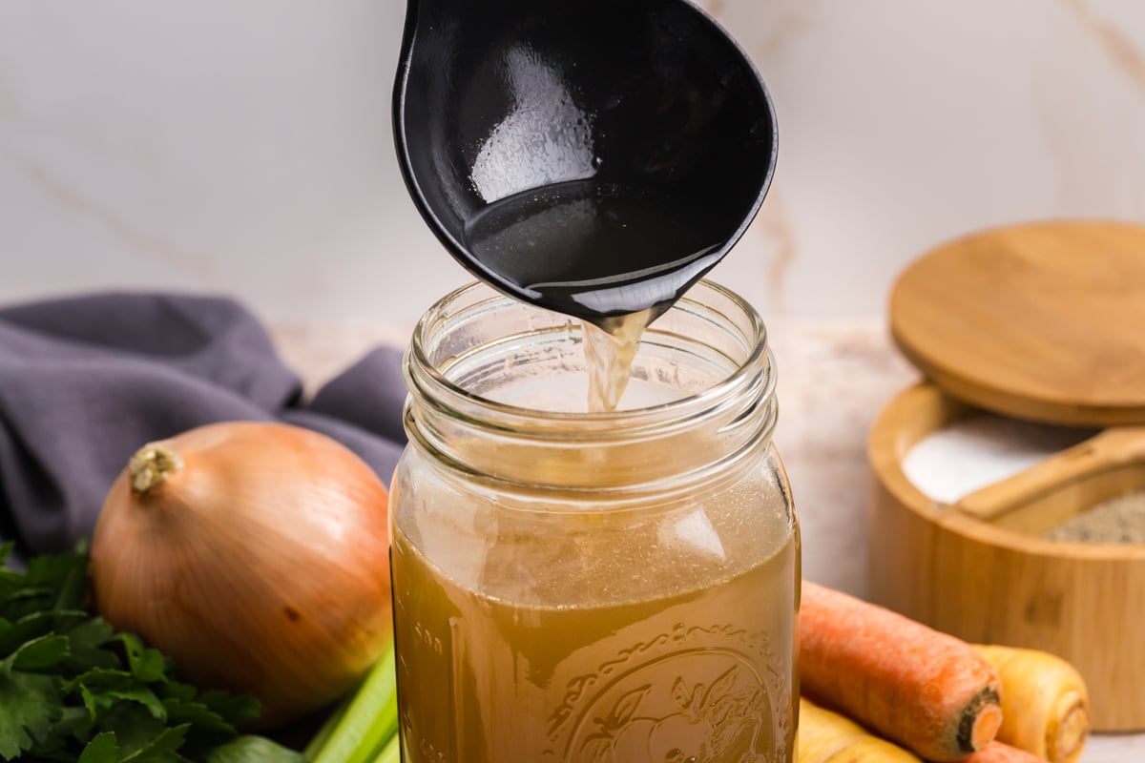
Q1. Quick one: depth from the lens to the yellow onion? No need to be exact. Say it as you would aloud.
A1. four hundred ninety-three millimetres

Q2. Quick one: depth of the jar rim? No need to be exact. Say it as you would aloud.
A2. three hundred seventy-three millimetres

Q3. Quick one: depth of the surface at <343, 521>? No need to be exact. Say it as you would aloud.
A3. five hundred six millimetres

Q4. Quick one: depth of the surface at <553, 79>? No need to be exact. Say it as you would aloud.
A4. four hundred eleven millimetres

